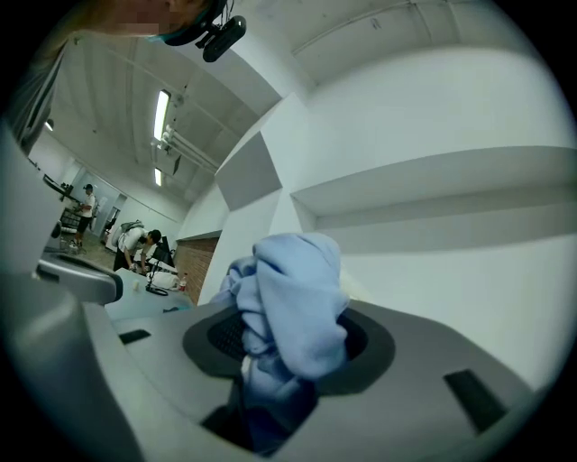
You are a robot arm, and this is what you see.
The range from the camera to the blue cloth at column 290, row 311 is 2.8 inches.
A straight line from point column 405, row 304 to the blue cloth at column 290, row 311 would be 12.8 inches long.
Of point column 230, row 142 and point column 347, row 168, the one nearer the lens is point column 347, row 168.
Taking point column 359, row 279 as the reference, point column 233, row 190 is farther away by 9.7 inches.
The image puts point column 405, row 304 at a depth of 8.9 inches.
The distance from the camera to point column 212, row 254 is 44.8 inches.
